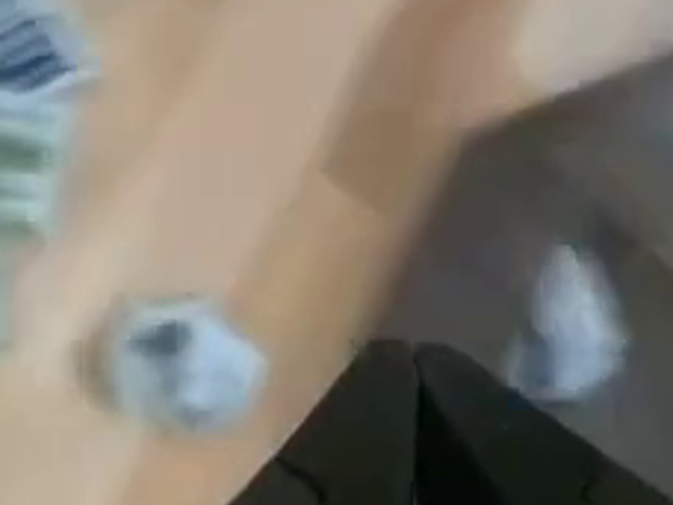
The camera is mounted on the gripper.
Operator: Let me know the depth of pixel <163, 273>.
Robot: 261 mm
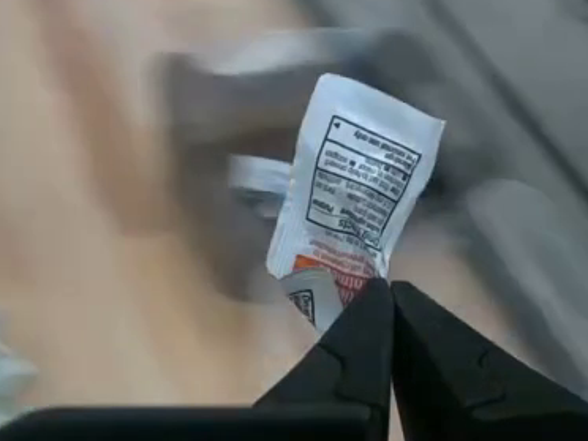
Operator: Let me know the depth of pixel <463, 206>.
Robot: 336 mm
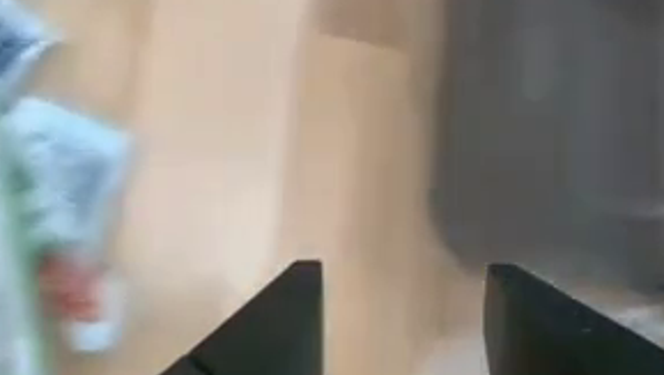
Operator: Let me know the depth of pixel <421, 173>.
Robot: 224 mm
